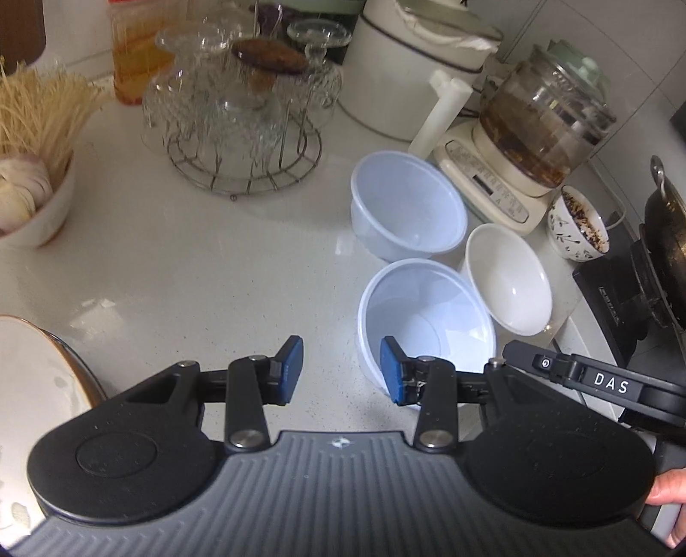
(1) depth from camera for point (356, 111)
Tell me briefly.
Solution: The depth of point (356, 111) is 38.1 centimeters.
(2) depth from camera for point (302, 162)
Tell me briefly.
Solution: The depth of point (302, 162) is 32.5 centimeters.
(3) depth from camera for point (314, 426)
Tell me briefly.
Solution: The depth of point (314, 426) is 21.3 centimeters.
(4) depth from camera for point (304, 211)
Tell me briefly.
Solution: The depth of point (304, 211) is 29.9 centimeters.
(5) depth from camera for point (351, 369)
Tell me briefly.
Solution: The depth of point (351, 369) is 24.3 centimeters.
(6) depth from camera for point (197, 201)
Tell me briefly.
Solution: The depth of point (197, 201) is 26.9 centimeters.
